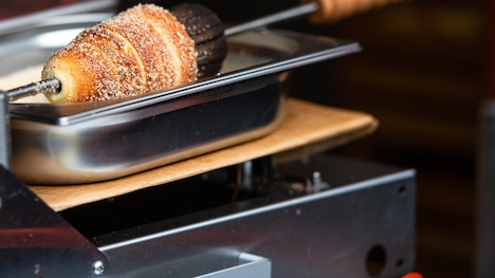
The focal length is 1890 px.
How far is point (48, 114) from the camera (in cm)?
127.2
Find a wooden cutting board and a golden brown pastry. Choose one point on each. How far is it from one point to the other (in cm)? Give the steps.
Wooden cutting board: pixel (281, 143), depth ≈ 142.8 cm
Golden brown pastry: pixel (124, 57), depth ≈ 133.4 cm
Gap in the image plane ≈ 13.4 cm
Depth gap = 142.8 - 133.4 = 9.4 cm
Total distance = sqrt(gap in the image plane^2 + depth gap^2) = sqrt(13.4^2 + 9.4^2) = 16.4 cm
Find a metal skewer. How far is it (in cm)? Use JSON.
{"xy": [311, 5], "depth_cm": 158.6}
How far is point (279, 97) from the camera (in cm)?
144.2
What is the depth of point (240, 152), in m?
1.41
